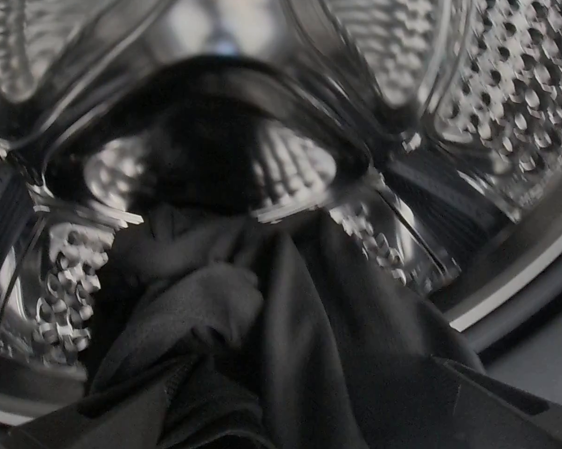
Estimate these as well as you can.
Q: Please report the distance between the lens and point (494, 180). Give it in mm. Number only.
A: 188
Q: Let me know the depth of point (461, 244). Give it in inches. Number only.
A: 7.4
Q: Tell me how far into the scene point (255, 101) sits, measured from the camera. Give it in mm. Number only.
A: 209
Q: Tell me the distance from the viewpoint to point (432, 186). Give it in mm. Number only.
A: 209
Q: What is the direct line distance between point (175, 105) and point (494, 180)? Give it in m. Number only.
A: 0.310
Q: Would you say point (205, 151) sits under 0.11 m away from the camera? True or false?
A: false
